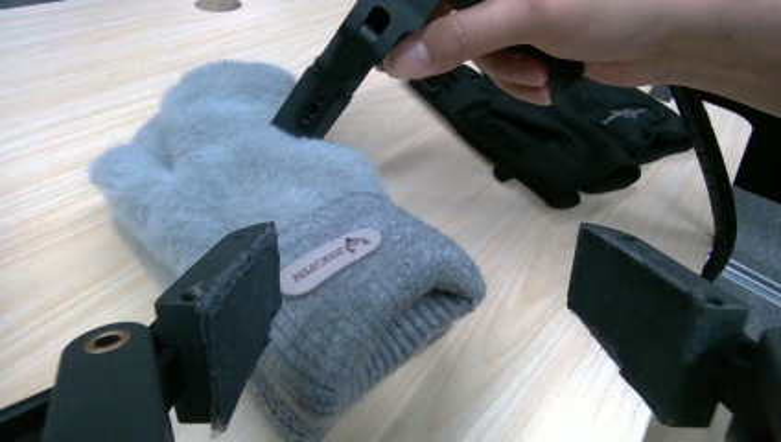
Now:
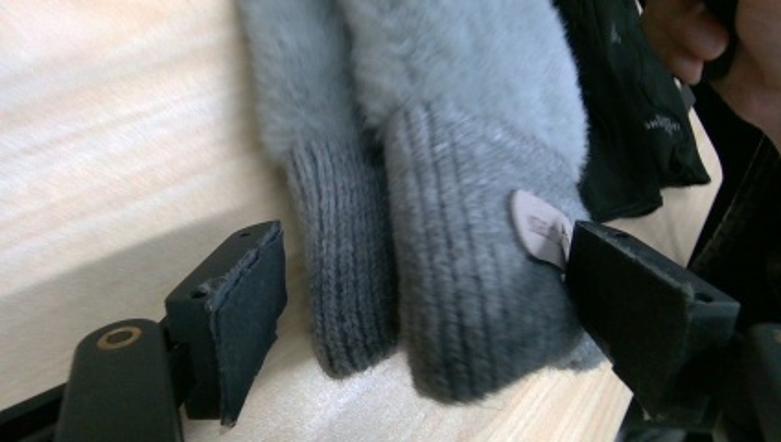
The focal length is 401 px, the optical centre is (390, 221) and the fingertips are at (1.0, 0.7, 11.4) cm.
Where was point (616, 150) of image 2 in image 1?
[575, 146]
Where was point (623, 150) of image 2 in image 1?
[581, 144]
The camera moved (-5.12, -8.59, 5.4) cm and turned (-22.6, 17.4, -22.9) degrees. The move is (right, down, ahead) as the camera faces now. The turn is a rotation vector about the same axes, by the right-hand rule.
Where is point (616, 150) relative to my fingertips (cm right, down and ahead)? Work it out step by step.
Same point in image 1: (575, 146)
Lens distortion: small
Corrected for the turn = (575, 146) rotated by (22.6, -17.4, 22.9) degrees = (503, 42)
Disparity in x = 503 - 616 = -113 px
Pixels from centre = 503 - 390 = 113 px
Depth = (focal length × move right - pixels from centre × move ahead) / disparity = (401 × (-5.12) - 113 × 5.4) / (-113) = (-2053.12 - 610.2) / (-113) = -2663.32 / (-113) = 23.6 cm
Right of the camera = (x - centre x) × depth / focal length = (616 - 390) × 23.6 / 401 = 13.3 cm
Down from the camera = (y - centre y) × depth / focal length = (150 - 221) × 23.6 / 401 = -4.2 cm
From the fingertips = (right, down, depth) - fingertips = (13.3, -4.2, 23.6) - (1.0, 0.7, 11.4) = (12.3, -4.9, 12.2) cm
Between the fingers? no
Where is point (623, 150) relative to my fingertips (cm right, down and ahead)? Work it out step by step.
Same point in image 1: (581, 144)
Lens distortion: small
Corrected for the turn = (581, 144) rotated by (22.6, -17.4, 22.9) degrees = (509, 43)
Disparity in x = 509 - 623 = -114 px
Pixels from centre = 509 - 390 = 119 px
Depth = (focal length × move right - pixels from centre × move ahead) / disparity = (401 × (-5.12) - 119 × 5.4) / (-114) = (-2053.12 - 642.6) / (-114) = -2695.72 / (-114) = 23.6 cm
Right of the camera = (x - centre x) × depth / focal length = (623 - 390) × 23.6 / 401 = 13.7 cm
Down from the camera = (y - centre y) × depth / focal length = (150 - 221) × 23.6 / 401 = -4.2 cm
From the fingertips = (right, down, depth) - fingertips = (13.7, -4.2, 23.6) - (1.0, 0.7, 11.4) = (12.7, -4.9, 12.2) cm
Between the fingers? no
